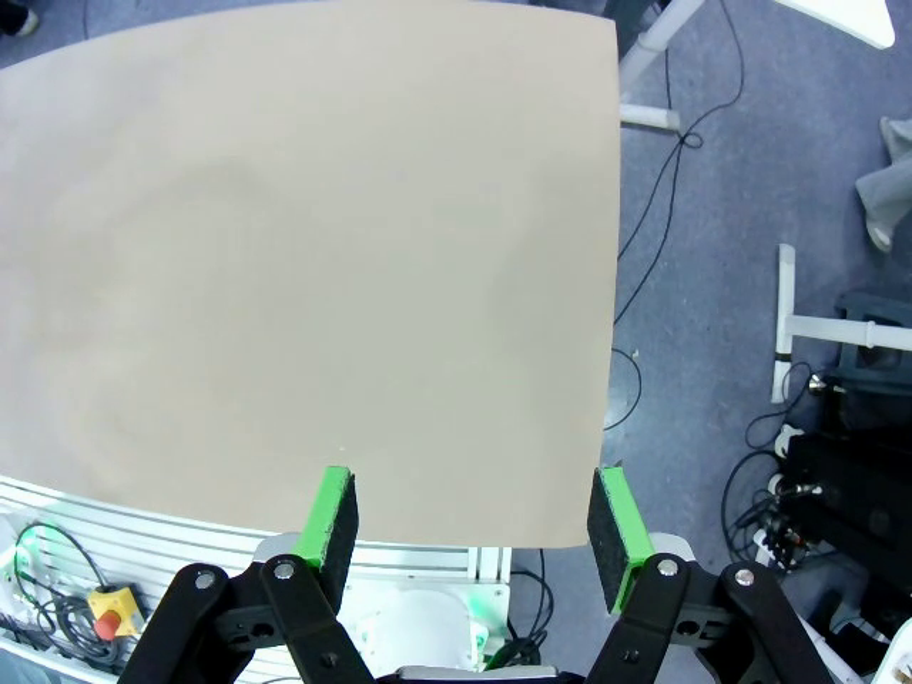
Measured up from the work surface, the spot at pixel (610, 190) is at 0.0 centimeters.
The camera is 51.3 centimeters above the work surface.
